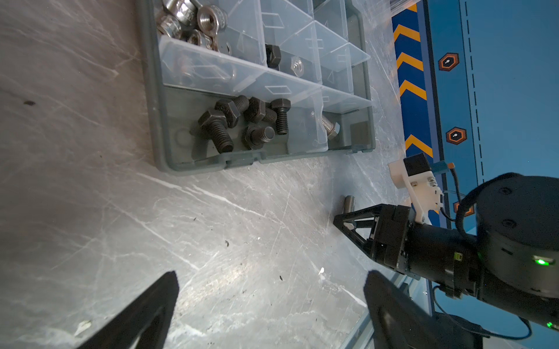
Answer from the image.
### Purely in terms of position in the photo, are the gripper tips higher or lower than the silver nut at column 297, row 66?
The gripper tips are lower in the photo.

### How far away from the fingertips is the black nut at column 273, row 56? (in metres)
0.203 metres, roughly.

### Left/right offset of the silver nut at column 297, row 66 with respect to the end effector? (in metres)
0.031 metres right or so.

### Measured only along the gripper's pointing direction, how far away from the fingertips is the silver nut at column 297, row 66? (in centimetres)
About 18.0 centimetres.

